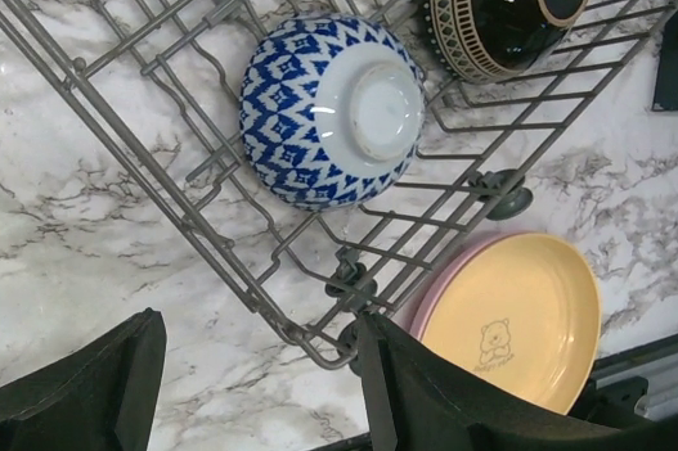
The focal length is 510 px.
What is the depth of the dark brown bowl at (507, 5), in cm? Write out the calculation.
True span ≈ 9.4 cm
Edges: (423, 15), (580, 15)
Apparent span = 580 - 423 = 157 px
Depth = focal length * true span / apparent span = 510 * 9.4 / 157 = 30.5 cm
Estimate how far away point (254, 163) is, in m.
0.286
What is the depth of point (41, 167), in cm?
25.5
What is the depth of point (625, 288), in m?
0.531
